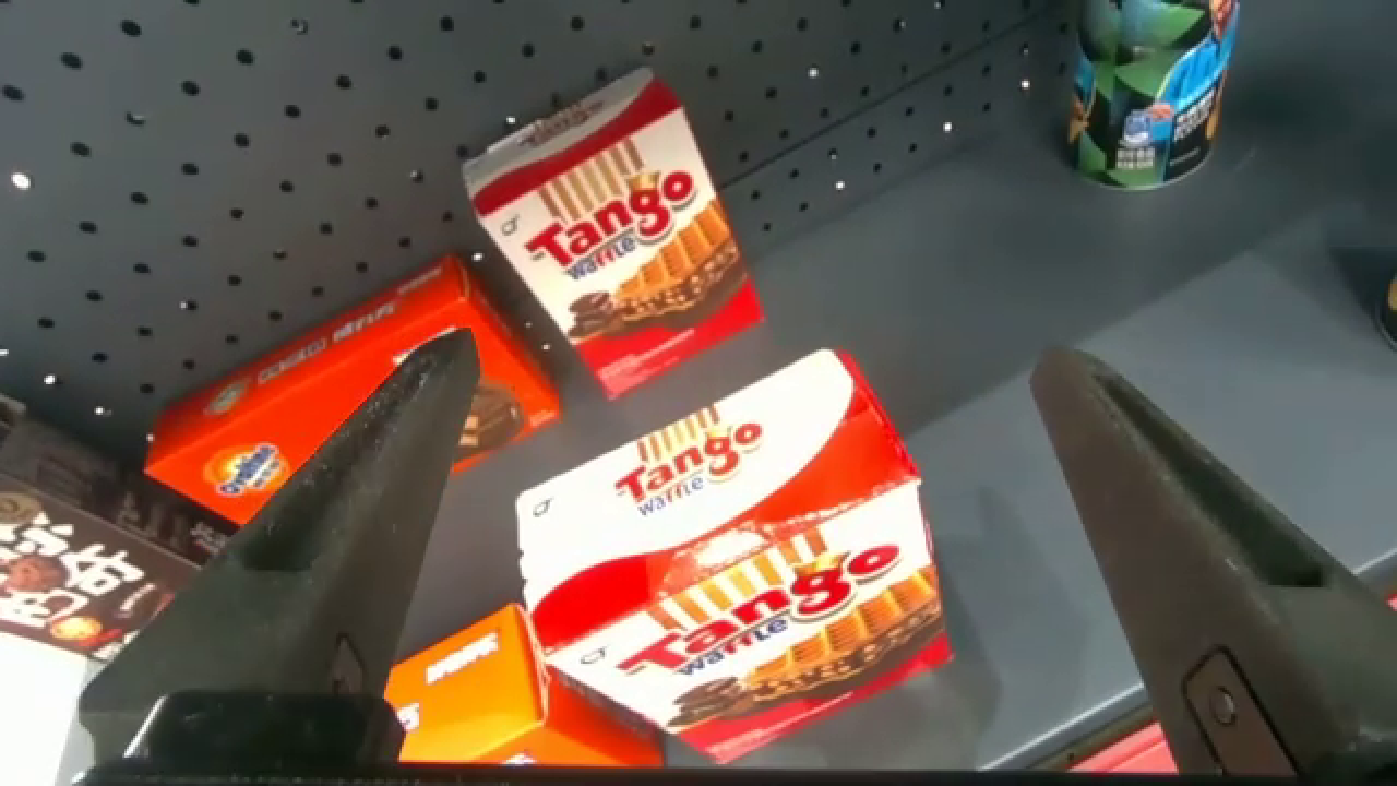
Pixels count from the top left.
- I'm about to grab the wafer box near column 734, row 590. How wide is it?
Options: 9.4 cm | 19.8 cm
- 9.4 cm
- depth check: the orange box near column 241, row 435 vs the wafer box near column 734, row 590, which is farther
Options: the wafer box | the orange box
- the orange box
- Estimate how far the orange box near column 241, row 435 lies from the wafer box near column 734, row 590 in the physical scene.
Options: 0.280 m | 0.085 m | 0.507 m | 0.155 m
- 0.280 m
